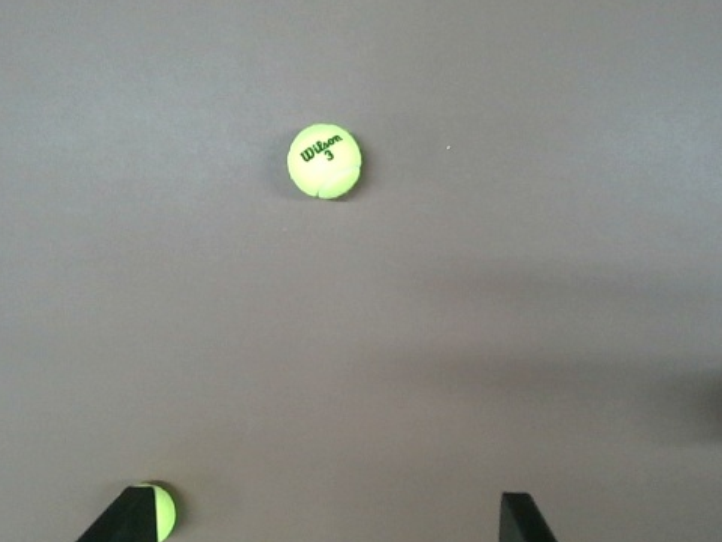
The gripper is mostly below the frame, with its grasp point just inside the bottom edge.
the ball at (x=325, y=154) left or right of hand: left
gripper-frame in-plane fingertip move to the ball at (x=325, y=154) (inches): left: 1, up: 6
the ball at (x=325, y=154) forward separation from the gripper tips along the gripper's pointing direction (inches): 15
